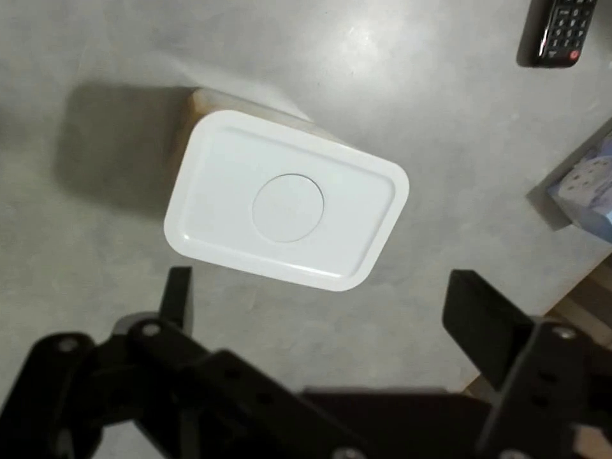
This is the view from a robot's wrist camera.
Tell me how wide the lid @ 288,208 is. Around 4.2 in across.
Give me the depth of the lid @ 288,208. Estimated at 12.6 in.
